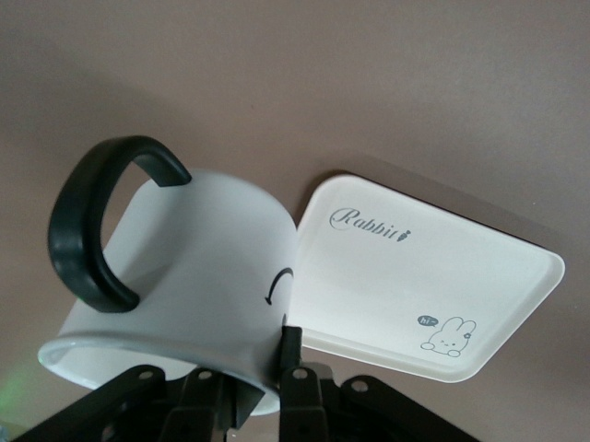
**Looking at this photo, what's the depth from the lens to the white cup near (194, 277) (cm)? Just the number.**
12.0

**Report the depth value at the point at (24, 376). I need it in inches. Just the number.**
17.9

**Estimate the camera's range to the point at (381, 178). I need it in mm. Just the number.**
349

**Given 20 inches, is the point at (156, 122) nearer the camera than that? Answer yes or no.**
yes

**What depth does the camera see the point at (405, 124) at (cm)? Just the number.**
32.6

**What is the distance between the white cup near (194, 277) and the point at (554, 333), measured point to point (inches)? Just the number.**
20.2

